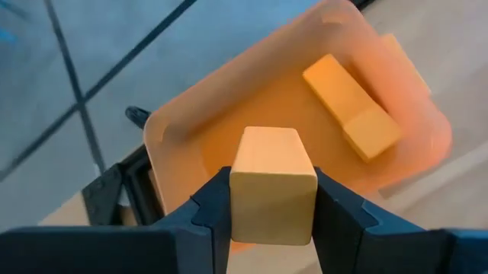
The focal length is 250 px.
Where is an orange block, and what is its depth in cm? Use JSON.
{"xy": [272, 185], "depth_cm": 8.7}
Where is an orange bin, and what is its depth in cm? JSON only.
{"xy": [183, 130], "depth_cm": 25.1}
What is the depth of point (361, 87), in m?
0.224
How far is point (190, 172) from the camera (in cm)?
24.7
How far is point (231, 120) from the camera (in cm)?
26.2
